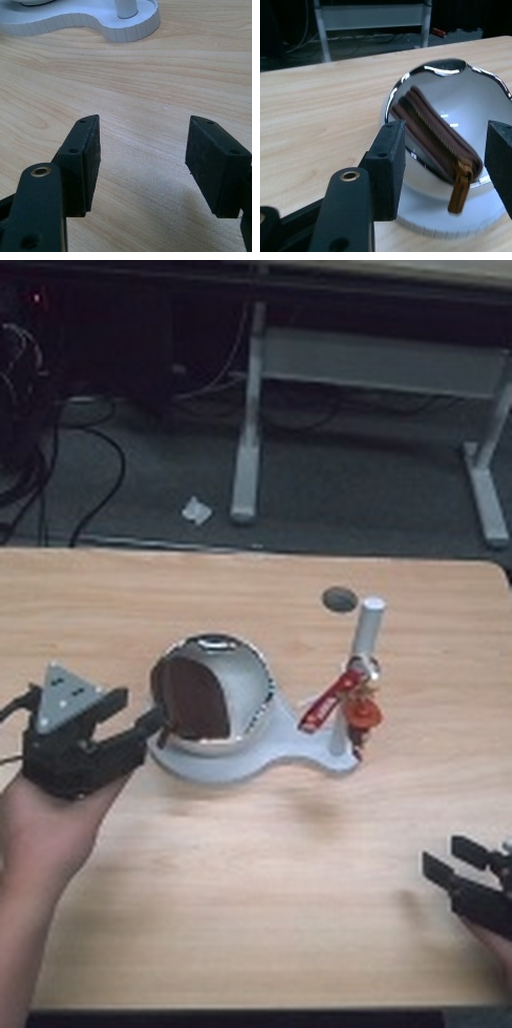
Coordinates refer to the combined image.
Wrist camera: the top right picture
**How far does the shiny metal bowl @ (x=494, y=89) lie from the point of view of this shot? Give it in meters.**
0.218

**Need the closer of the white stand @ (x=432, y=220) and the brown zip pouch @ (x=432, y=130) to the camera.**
brown zip pouch

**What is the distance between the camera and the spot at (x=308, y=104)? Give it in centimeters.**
35.1

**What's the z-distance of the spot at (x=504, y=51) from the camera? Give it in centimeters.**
49.8

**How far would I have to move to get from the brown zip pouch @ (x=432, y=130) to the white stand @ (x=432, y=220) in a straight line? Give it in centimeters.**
10.1

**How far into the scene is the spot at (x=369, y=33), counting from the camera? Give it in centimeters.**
205.5

